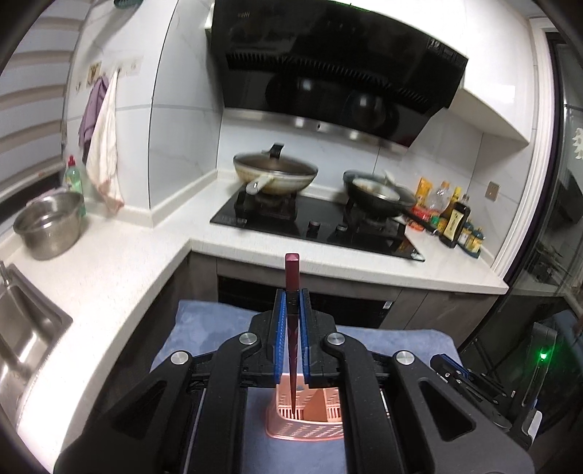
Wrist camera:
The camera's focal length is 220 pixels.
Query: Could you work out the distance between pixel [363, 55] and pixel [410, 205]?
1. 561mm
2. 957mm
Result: 1
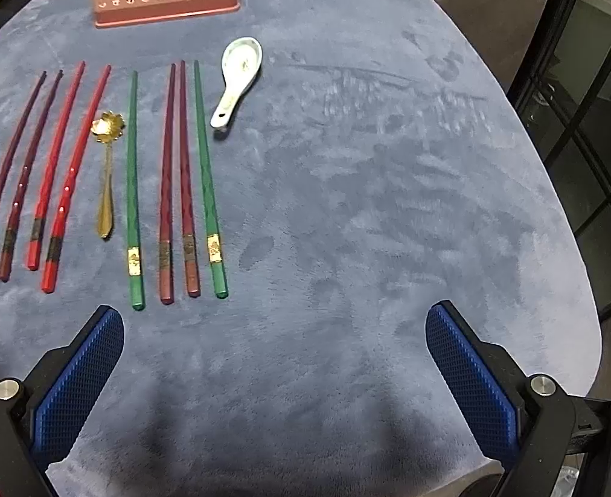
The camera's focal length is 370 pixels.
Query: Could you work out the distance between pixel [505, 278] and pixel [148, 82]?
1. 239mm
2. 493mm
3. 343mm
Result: 3
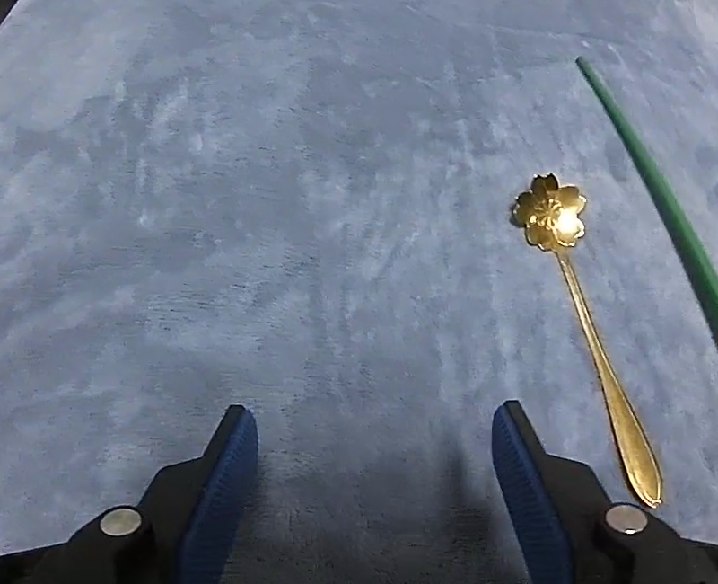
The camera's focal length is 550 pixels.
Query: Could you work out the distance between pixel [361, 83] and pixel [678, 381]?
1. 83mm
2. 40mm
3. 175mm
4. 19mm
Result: 3
